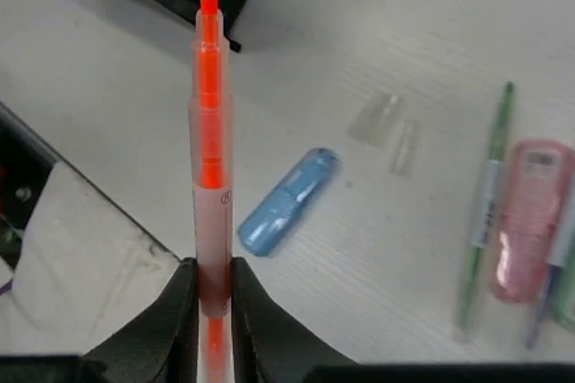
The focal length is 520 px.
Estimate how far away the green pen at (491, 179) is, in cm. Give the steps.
True size ≈ 14.2 cm
Opposite edges: (458, 332), (512, 83)
Size in pixels = √((512 − 458)² + (332 − 83)²) = 255 px
Depth = focal length × true size / size in pixels = 520 × 14.2 / 255 = 29.0 cm
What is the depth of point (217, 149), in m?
0.12
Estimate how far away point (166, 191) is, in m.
0.41
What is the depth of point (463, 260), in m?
0.29
